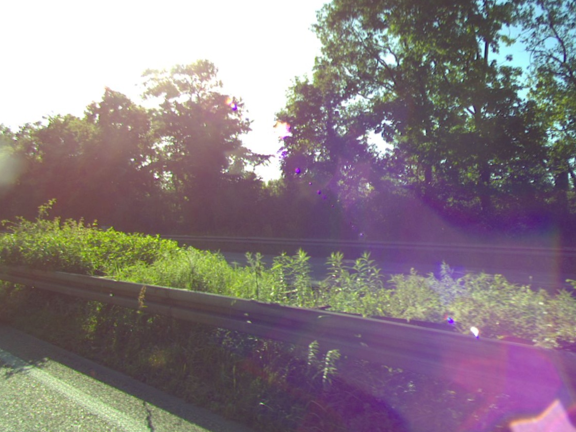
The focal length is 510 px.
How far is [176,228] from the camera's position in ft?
129

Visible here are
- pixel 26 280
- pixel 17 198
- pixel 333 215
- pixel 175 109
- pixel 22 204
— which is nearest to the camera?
pixel 26 280

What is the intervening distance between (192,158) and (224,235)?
5.67 meters

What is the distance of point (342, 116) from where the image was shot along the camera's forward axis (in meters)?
27.5

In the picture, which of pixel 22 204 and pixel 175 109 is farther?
pixel 22 204

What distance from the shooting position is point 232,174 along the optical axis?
43392 millimetres

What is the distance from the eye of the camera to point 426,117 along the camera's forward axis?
2013cm

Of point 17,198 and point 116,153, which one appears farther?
point 17,198

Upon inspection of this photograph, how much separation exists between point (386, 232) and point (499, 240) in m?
6.20

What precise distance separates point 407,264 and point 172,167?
20.0 meters

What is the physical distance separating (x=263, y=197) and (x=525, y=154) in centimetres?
1655

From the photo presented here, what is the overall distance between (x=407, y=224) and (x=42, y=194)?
122ft

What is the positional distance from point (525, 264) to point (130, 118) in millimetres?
34090

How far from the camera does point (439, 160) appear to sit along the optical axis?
835 inches

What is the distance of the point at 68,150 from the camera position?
52.1m

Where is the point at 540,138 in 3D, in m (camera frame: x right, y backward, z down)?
(9.75, -18.78, -2.90)

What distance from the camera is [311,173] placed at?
27093 millimetres

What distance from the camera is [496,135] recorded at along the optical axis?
61.6 feet

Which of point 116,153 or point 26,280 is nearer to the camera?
point 26,280

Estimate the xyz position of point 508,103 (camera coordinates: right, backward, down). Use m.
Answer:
(8.65, -19.20, -4.29)

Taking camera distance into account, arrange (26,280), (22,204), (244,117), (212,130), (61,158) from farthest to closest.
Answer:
1. (22,204)
2. (61,158)
3. (244,117)
4. (212,130)
5. (26,280)

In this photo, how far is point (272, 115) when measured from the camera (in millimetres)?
29049

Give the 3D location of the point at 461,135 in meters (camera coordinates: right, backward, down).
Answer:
(7.36, -20.87, -3.30)
